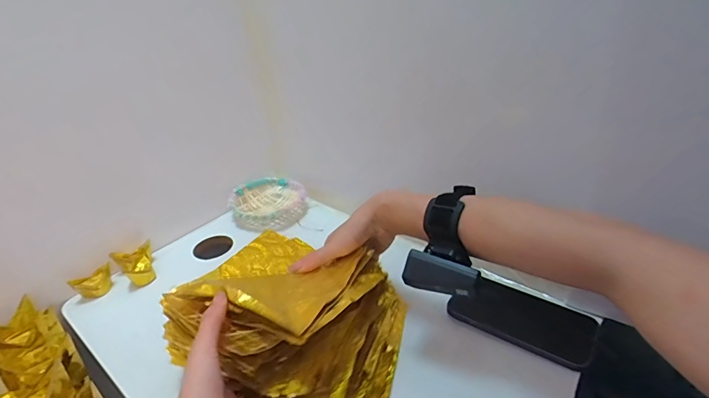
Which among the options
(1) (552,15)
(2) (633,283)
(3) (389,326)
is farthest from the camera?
(3) (389,326)

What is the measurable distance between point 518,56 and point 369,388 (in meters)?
0.312

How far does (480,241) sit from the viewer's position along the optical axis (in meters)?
0.354

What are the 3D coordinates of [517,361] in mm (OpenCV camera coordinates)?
(166, 166, 419)

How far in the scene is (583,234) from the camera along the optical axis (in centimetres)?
29.4

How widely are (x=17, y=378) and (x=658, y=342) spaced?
53.9 centimetres

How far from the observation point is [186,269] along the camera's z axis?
0.592m

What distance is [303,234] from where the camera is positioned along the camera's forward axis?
64.4 cm

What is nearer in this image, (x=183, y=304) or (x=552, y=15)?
(x=552, y=15)

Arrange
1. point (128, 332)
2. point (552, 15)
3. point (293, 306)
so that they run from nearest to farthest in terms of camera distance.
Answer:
1. point (552, 15)
2. point (293, 306)
3. point (128, 332)

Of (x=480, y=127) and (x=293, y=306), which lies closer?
(x=293, y=306)

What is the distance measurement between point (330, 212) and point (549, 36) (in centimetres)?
47.2

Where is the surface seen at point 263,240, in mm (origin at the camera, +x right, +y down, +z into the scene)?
(-104, 47, 466)

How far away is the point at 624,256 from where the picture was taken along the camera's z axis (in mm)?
273

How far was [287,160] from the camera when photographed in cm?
72.9

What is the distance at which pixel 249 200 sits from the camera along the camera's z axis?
721 millimetres

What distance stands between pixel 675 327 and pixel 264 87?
61.9 cm

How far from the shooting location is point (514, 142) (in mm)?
399

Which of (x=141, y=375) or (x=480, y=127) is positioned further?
(x=141, y=375)

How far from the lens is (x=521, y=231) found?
326mm

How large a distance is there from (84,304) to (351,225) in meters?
0.386

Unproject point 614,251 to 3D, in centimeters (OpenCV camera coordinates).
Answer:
(17.7, 3.6, 27.9)

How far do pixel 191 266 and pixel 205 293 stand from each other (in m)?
0.270
